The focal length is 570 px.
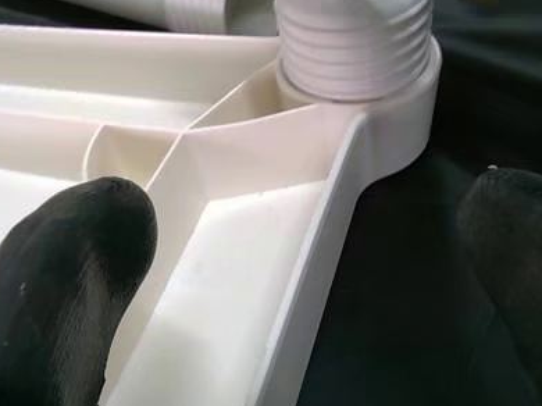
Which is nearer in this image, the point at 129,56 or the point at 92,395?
the point at 92,395

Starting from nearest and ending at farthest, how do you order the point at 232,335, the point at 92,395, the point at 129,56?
the point at 92,395, the point at 232,335, the point at 129,56

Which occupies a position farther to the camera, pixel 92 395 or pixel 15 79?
pixel 15 79

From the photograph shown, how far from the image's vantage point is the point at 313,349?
0.163 m

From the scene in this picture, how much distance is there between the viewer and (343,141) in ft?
0.572

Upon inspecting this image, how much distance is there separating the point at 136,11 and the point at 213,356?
190 mm

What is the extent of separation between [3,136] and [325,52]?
5.31 inches

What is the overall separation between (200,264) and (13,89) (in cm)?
14.5

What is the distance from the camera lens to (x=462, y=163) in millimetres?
203

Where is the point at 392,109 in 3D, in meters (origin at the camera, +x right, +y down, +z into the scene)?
(0.039, -0.030, 0.179)

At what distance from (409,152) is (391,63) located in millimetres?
40

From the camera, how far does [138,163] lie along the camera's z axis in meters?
0.197

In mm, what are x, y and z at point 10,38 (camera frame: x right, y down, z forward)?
(-113, -71, 235)

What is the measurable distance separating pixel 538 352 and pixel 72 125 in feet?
0.554

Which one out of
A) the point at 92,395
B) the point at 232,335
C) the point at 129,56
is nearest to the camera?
the point at 92,395

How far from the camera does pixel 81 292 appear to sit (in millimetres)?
70

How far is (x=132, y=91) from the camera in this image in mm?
235

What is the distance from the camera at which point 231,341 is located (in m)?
0.159

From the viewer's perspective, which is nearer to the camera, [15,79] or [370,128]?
[370,128]

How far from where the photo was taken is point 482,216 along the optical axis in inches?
3.72

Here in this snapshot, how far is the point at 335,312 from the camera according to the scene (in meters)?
0.170

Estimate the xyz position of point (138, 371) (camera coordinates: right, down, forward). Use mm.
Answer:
(-37, 47, 158)

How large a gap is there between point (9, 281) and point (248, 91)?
0.149m
